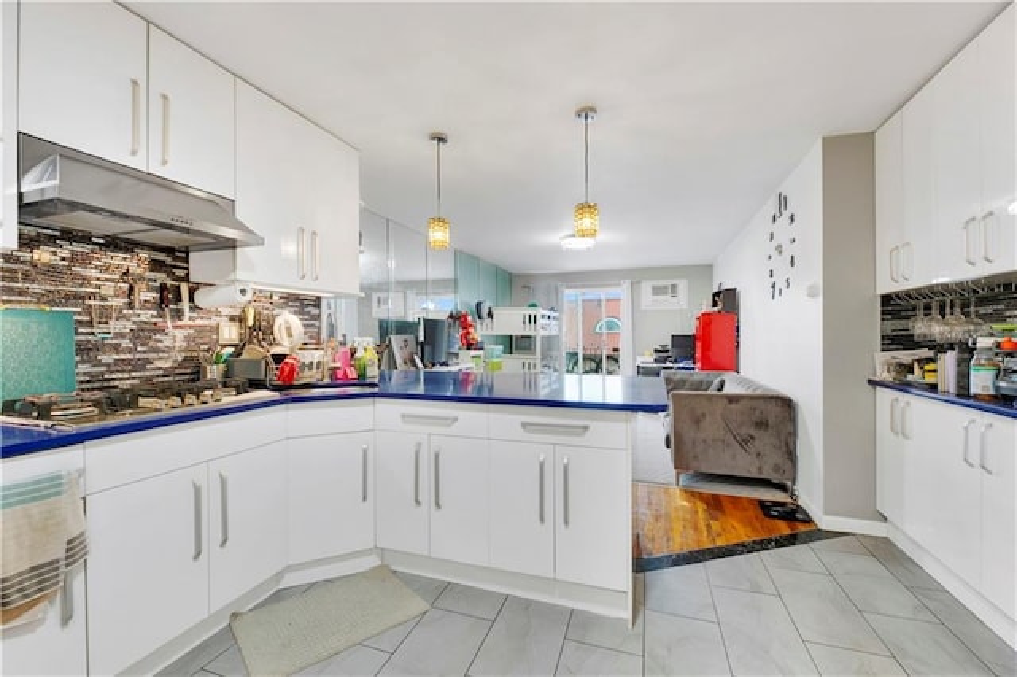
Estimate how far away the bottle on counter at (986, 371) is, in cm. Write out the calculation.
Edges: (985, 336), (983, 398)
True size ≈ 26.2 cm
Size in the image = sqrt((985 - 983)^2 + (398 - 336)^2) = 62 px
Focal length ≈ 440 px
Depth = focal length * true size / size in the image = 440 * 26.2 / 62 = 185.9 cm
